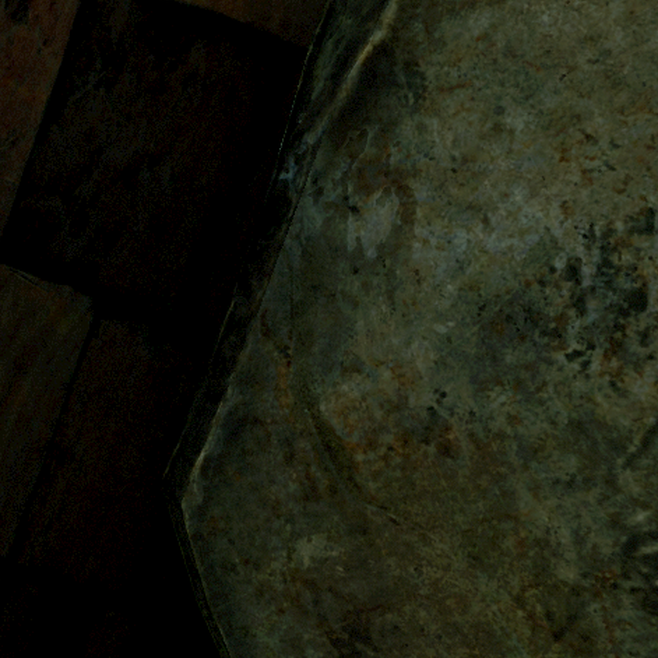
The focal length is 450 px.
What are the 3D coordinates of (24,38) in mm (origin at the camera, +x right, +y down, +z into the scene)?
(-1172, -1135, 1740)

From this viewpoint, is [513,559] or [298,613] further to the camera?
[298,613]

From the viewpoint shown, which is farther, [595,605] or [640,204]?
[595,605]

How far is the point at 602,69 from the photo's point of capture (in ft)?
2.75

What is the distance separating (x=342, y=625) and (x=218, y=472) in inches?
18.7

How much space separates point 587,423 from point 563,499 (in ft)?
0.58

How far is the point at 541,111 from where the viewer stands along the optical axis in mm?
882

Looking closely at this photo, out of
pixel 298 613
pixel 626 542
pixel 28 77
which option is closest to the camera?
pixel 626 542

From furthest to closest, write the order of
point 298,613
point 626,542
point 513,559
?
point 298,613, point 513,559, point 626,542

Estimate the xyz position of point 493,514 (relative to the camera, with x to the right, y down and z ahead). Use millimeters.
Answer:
(375, 411, 1019)

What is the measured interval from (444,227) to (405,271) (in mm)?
137

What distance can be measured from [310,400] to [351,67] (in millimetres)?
811

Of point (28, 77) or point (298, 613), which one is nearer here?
point (298, 613)

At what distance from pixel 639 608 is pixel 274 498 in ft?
2.75

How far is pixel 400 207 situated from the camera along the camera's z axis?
1.02 meters

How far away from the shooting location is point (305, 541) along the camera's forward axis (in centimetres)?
117

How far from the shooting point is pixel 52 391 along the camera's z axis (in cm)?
192

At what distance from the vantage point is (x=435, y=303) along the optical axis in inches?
39.8

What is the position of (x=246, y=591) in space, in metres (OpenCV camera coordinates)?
(-0.20, 0.66, 1.23)

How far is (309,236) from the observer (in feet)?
3.68

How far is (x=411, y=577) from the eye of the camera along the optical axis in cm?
109

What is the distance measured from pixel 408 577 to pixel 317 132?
1.09 metres

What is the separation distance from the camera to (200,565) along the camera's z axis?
4.14 feet
